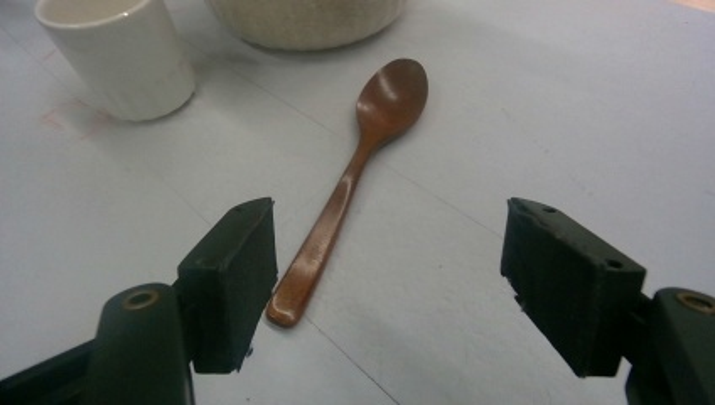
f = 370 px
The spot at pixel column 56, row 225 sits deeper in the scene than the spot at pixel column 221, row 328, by 13 cm.
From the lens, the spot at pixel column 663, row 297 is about 6 cm away.
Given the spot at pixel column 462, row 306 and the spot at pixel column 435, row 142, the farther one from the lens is the spot at pixel column 435, row 142.
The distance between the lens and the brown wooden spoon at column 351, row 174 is 20 cm.
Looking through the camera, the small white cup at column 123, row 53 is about 20 cm away.
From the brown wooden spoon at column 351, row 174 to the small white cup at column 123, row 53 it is 14 cm.
